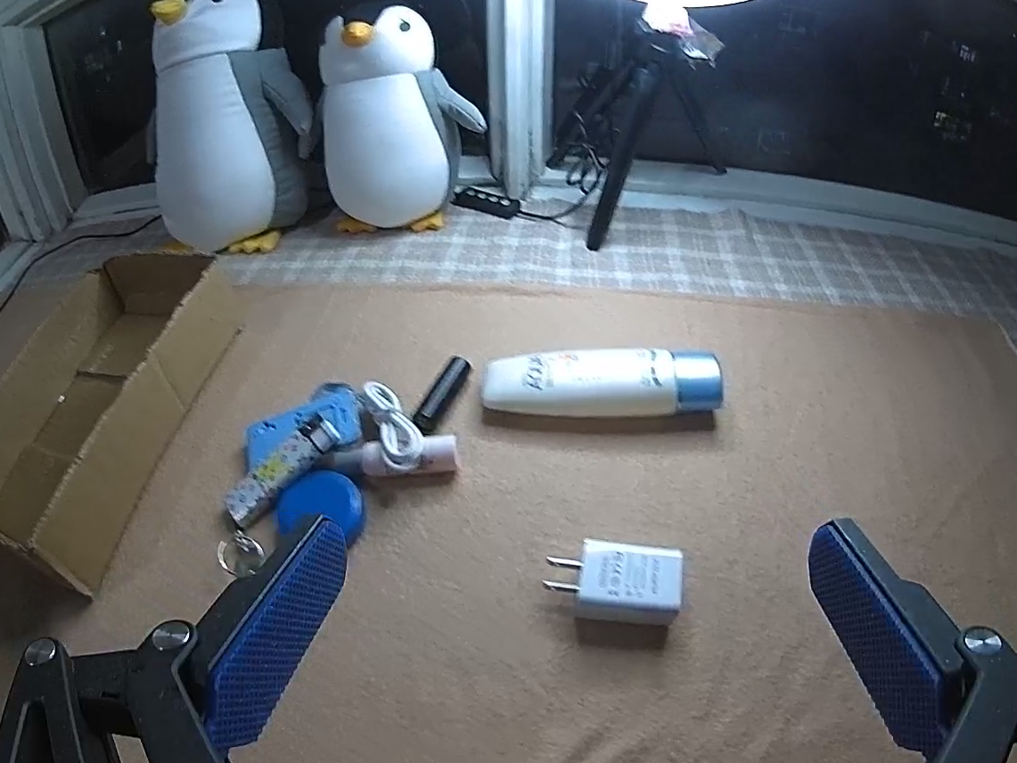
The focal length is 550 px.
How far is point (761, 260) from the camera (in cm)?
47.6
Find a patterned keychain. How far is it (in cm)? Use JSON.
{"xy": [261, 482], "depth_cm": 26.6}
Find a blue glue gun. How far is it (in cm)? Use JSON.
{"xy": [285, 425], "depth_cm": 29.7}
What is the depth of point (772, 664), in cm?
22.3
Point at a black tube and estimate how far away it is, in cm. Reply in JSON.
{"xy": [444, 390], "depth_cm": 32.8}
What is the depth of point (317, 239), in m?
0.482
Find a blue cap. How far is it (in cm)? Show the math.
Position in the image: (701, 381)
Edges: (696, 351), (701, 411)
Size in the image = sqrt((701 - 696)^2 + (411 - 351)^2) = 60 px
Actual size: about 3.7 cm
Distance = focal length * actual size / size in the image = 550 * 3.7 / 60 = 33.9 cm
